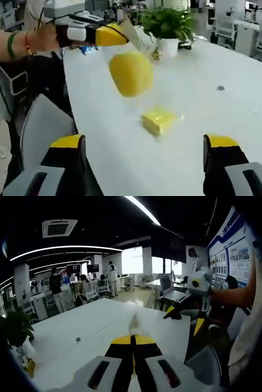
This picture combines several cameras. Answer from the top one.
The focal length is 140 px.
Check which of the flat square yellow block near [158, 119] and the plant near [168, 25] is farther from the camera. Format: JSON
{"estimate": "plant"}
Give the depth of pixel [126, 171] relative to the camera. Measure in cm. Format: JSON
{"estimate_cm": 33.6}
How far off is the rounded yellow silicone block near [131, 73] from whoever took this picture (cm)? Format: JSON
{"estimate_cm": 20.3}
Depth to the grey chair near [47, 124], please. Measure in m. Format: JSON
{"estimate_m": 0.362}
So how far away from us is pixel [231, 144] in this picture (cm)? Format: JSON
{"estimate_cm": 7.4}
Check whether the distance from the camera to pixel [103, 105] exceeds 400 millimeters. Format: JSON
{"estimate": true}
